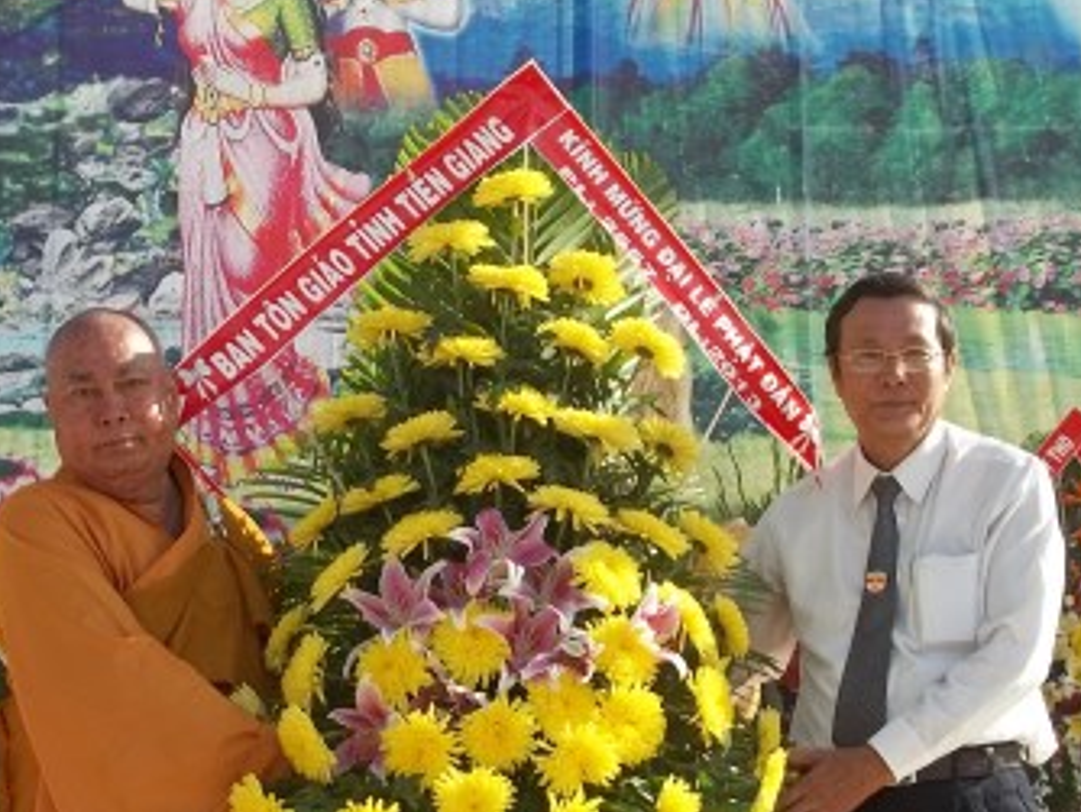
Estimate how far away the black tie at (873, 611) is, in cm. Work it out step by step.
Opposite edges: (894, 478), (856, 746)
Actual span ≈ 34.4 cm
Span in the image = sqrt((894 - 856)^2 + (746 - 478)^2) = 271 px
Focal length ≈ 2150 px
Distance = focal length * actual span / span in the image = 2150 * 34.4 / 271 = 272.9 cm
